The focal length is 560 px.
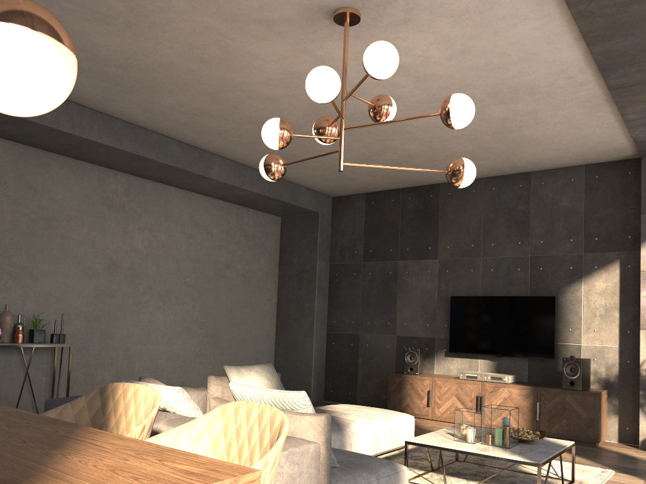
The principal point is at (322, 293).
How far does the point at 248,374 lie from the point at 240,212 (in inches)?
158

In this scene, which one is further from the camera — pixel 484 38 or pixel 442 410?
pixel 442 410

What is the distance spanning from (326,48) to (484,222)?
3.72 meters

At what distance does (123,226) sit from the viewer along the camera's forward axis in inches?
251

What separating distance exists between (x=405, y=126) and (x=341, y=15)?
204 cm

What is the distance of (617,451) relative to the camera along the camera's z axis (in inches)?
214

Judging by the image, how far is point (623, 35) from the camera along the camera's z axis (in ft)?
11.5

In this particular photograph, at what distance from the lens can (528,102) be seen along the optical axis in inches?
185

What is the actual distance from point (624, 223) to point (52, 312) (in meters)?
6.11

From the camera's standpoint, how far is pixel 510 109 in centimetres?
487

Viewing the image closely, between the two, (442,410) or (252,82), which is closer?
(252,82)

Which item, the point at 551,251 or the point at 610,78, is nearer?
the point at 610,78

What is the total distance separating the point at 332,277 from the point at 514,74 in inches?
177

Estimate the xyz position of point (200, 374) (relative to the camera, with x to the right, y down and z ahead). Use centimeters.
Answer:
(-160, 106, 727)

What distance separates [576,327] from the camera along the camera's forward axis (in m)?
6.23

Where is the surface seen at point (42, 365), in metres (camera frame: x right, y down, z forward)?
(-2.82, 0.73, 5.61)

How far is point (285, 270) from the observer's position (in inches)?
332

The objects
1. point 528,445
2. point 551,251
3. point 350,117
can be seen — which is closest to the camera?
point 528,445

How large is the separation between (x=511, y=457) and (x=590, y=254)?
3.54 m

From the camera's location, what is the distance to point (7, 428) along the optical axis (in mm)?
1563

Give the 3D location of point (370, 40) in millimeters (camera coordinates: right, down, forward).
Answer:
(325, -1723, 3799)

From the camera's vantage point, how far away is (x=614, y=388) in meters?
5.96

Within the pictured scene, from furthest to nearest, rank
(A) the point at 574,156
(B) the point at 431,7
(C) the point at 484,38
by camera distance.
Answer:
(A) the point at 574,156 → (C) the point at 484,38 → (B) the point at 431,7
